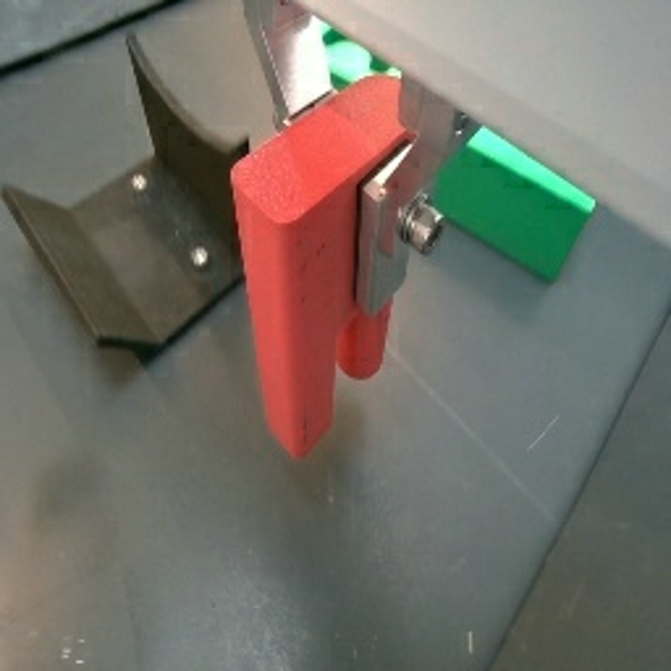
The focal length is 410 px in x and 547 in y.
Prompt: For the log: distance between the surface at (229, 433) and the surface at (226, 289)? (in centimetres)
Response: 7.5 cm

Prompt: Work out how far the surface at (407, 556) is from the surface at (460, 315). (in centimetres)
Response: 12.2 cm

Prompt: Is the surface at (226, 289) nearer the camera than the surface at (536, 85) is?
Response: no

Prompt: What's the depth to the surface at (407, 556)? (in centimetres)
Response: 20.0 cm

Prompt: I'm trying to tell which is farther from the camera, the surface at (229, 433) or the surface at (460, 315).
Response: the surface at (460, 315)

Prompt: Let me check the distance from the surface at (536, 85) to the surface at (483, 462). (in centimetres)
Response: 18.5 cm

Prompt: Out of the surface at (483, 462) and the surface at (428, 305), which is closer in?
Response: the surface at (483, 462)

